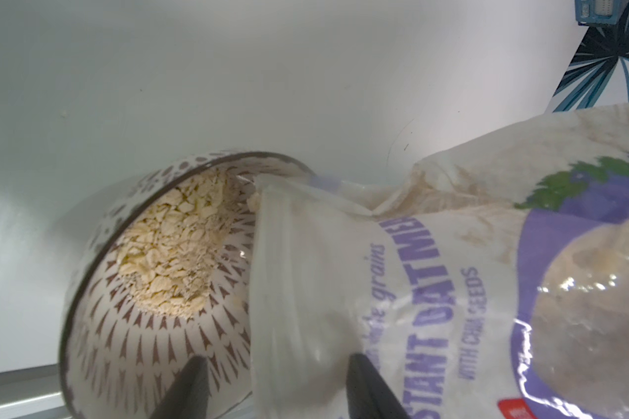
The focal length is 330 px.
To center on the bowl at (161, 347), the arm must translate left.
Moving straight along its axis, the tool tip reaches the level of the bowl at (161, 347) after 4.2cm.
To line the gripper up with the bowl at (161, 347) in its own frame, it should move 5.3cm left and 4.5cm down.
